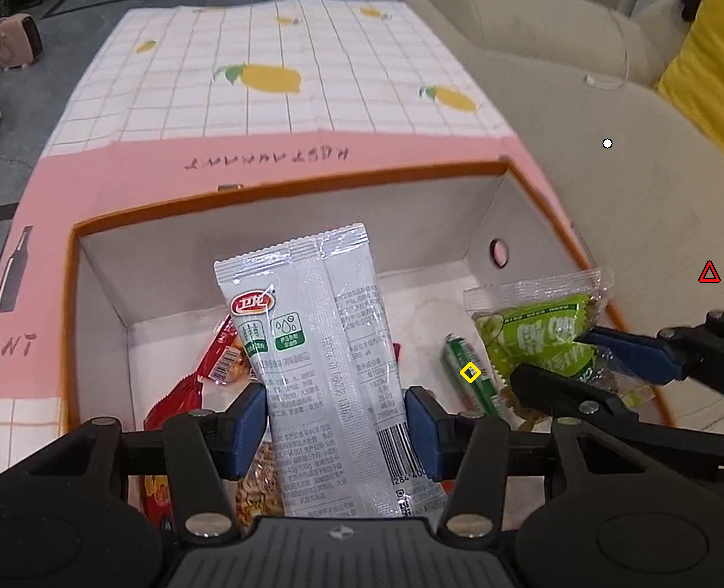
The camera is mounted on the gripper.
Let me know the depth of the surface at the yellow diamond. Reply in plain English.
The surface at the yellow diamond sits about 29.7 centimeters away.
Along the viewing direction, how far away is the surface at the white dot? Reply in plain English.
Somewhere near 56.0 centimeters.
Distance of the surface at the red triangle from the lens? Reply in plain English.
I'd estimate 44.8 centimeters.
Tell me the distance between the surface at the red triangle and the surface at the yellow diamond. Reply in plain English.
Somewhere around 41.6 centimeters.
